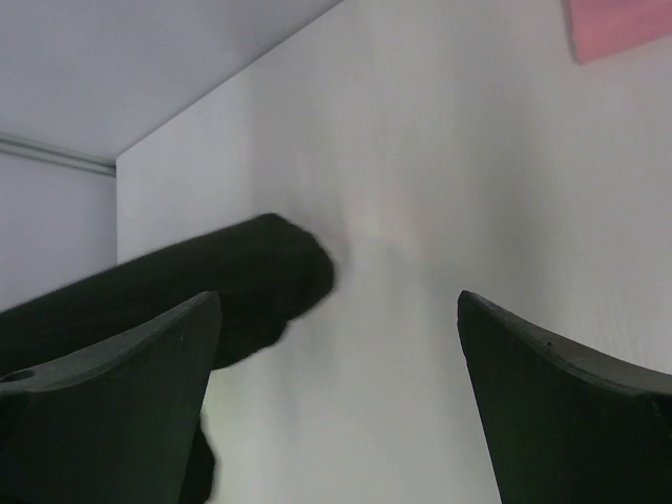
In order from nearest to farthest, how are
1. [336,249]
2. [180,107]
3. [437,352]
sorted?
[437,352], [336,249], [180,107]

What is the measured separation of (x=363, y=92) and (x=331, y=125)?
5.7 cm

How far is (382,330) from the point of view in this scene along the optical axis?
0.448 m

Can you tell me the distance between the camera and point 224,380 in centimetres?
60.0

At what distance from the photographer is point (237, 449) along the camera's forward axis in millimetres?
570

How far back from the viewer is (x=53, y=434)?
65 millimetres

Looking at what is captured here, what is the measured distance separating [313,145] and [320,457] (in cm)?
38.3

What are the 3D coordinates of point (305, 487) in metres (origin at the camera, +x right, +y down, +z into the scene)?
(-0.038, 0.282, 0.493)

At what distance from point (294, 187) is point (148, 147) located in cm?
42.0

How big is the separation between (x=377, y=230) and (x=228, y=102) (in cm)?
36.2

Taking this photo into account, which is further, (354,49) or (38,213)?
(38,213)

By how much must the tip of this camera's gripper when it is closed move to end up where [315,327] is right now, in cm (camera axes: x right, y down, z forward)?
(-2.5, 7.4, 35.6)

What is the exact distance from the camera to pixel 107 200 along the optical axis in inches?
35.82

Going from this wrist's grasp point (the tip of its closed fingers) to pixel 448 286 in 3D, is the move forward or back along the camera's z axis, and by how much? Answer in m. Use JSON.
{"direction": "forward", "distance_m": 0.257}

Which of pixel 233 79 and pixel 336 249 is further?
pixel 233 79

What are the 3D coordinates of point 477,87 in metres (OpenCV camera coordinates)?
(0.140, -0.164, 0.408)

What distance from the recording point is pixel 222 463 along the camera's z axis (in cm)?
58.6

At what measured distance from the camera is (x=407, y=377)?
0.425 m

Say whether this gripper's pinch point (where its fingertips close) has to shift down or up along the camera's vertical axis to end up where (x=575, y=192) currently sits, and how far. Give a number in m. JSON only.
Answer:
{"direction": "up", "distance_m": 0.068}

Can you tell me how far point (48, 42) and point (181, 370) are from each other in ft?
2.079

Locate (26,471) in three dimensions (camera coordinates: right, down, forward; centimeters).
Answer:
(-4.7, 3.3, 6.3)

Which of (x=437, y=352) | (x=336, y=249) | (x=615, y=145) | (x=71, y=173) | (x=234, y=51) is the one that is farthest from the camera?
(x=71, y=173)

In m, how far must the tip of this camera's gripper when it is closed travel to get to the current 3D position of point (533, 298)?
0.272

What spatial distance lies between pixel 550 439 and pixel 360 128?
1.472ft

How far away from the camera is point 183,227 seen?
703mm

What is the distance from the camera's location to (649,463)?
60 millimetres
